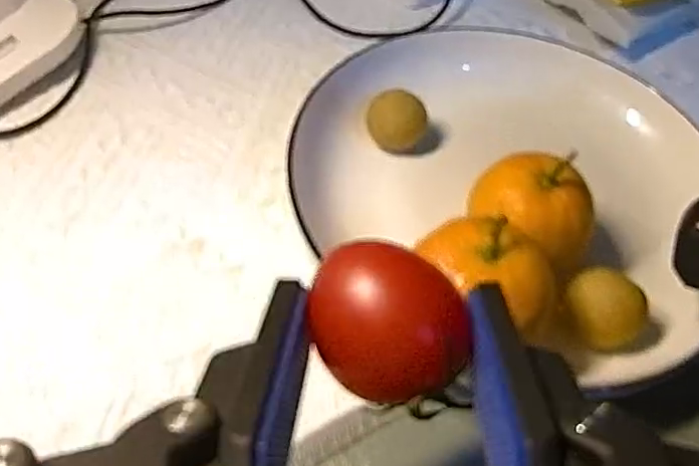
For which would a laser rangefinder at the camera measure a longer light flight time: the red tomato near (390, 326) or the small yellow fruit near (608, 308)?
The small yellow fruit

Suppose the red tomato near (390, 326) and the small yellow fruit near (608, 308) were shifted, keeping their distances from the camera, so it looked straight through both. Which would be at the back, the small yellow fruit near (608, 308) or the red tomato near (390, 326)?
The small yellow fruit

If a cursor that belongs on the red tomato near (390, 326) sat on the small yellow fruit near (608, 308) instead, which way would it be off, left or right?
Right

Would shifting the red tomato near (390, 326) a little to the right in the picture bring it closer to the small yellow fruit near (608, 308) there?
Yes

